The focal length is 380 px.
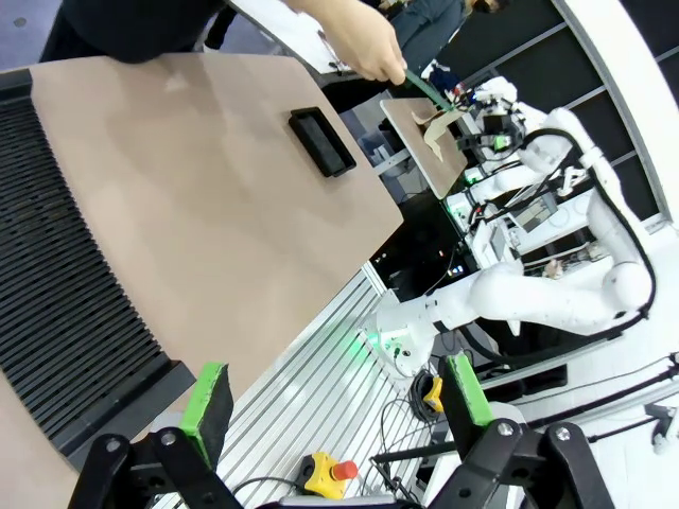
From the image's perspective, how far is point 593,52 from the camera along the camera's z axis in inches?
124.02

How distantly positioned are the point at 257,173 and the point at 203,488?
67.4 centimetres

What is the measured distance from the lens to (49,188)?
14.29 inches

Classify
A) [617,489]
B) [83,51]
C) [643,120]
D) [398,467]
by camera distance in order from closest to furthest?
[83,51], [398,467], [617,489], [643,120]

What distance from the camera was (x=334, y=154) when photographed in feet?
3.10

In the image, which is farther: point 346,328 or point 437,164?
point 437,164

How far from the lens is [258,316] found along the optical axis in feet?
1.88

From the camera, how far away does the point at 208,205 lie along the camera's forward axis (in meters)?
0.58

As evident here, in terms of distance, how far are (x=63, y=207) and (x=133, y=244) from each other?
0.362 ft

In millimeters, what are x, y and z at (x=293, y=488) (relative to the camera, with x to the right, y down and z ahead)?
(-86, 430, 635)

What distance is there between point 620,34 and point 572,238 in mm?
2662

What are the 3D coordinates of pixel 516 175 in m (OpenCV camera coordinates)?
(0.931, -0.447, 1.845)

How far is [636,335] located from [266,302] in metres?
3.57

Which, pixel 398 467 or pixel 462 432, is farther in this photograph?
pixel 398 467

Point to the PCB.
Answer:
(424,87)

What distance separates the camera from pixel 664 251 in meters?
3.25

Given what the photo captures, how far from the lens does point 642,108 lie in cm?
305.3

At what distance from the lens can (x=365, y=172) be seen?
105.2cm
